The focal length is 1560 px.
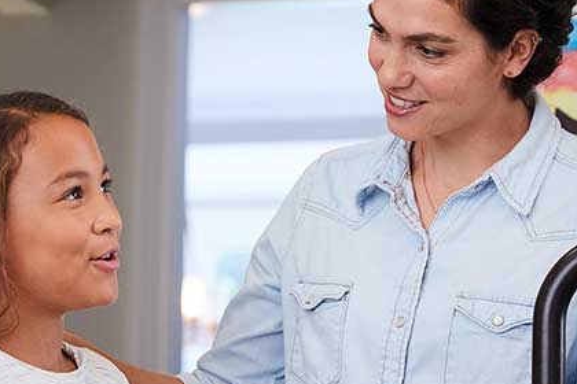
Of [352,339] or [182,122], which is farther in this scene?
[182,122]

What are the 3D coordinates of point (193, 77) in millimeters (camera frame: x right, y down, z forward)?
(-480, -577, 7840)

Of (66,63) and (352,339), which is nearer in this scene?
(352,339)

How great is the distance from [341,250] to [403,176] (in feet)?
0.35

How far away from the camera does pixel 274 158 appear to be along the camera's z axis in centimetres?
836

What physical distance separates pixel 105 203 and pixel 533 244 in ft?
1.50

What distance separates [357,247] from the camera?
1677mm

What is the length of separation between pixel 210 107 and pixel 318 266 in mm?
6532

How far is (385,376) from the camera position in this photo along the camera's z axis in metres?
1.58

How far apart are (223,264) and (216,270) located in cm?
6

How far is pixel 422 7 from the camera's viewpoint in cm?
158

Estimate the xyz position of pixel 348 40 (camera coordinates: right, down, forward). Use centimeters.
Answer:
(27, -69, 710)

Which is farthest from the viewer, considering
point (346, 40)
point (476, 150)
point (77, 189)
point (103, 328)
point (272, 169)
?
point (272, 169)

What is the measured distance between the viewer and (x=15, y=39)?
4407mm

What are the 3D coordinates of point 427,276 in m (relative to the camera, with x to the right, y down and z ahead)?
(0.14, 0.09, 1.61)

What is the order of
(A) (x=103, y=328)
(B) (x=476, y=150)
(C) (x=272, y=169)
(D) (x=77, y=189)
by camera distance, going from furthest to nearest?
(C) (x=272, y=169), (A) (x=103, y=328), (B) (x=476, y=150), (D) (x=77, y=189)

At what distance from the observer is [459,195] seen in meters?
1.64

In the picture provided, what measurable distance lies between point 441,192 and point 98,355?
0.42 metres

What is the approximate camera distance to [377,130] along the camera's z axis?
8107mm

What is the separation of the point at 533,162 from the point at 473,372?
0.76 feet

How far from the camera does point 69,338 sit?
1.56 m

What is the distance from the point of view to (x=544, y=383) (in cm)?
113

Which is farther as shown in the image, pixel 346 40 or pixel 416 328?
pixel 346 40
